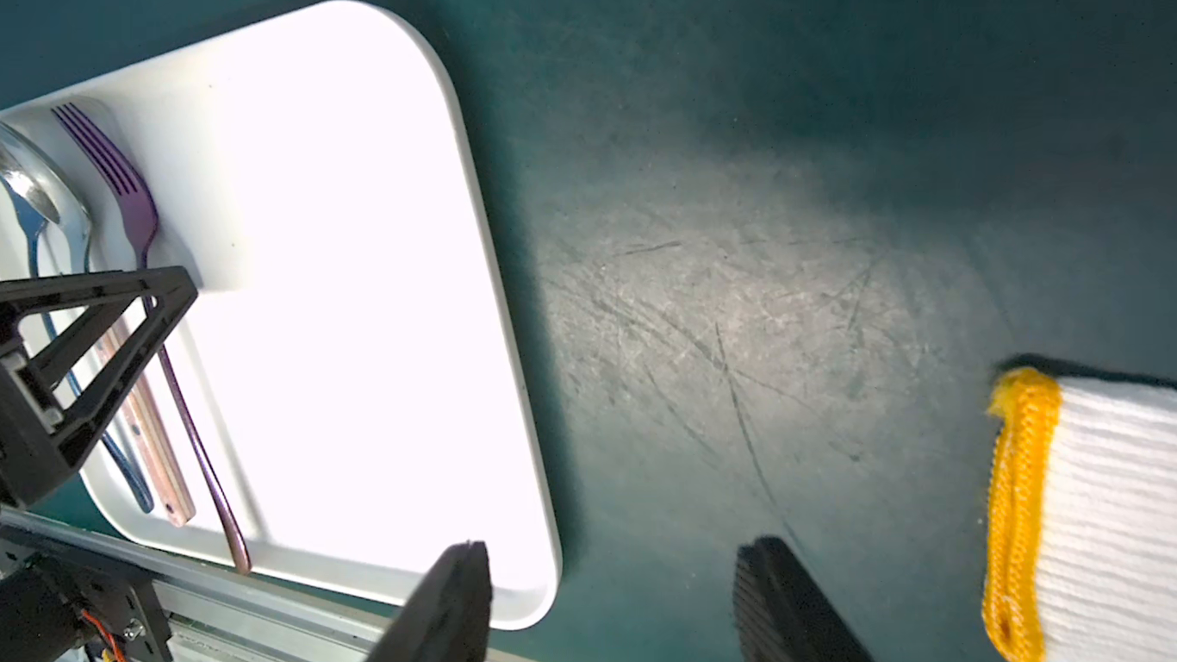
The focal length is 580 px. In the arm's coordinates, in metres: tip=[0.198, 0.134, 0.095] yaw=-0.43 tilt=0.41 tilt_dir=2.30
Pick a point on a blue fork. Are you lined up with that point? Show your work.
Blue fork: at (29, 219)
Going straight down, the gripper lands at: (728, 362)
Error right in the image ≈ -0.345 m
Error up in the image ≈ 0.012 m
Image right, in the arm's axes = (cos(yaw), sin(yaw)) = (cos(-0.43), sin(-0.43)) = (0.909, -0.417)
Image up, in the arm's axes = (-sin(yaw), cos(yaw)) = (0.417, 0.909)
Move = error right × image right + error up × image up = -0.345 × (0.909, -0.417) + 0.012 × (0.417, 0.909) = (-0.309, 0.155) m
Target = tip + move = (0.198, 0.134) + (-0.309, 0.155) = (-0.111, 0.289) m
Distance to move = √((-0.309)² + 0.155²) = 0.346 m
Lined up (within 0.02 m)? 0.346 ≥ 0.02, so no
